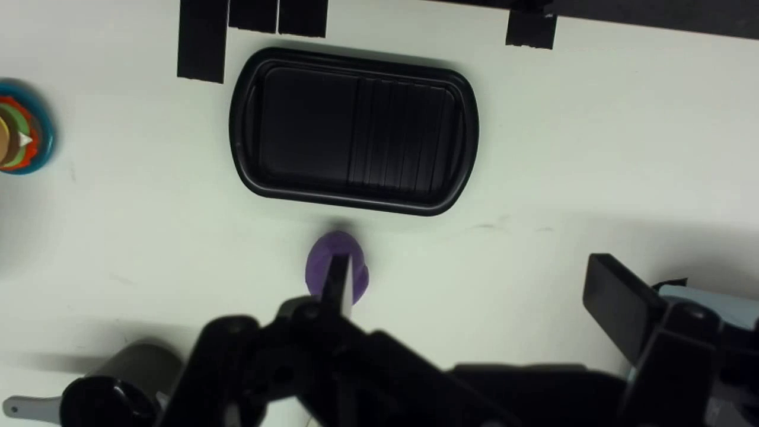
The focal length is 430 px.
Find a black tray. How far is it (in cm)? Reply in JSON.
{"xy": [296, 130], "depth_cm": 47.9}
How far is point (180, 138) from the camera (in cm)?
48.9
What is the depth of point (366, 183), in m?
0.493
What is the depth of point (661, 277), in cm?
51.5
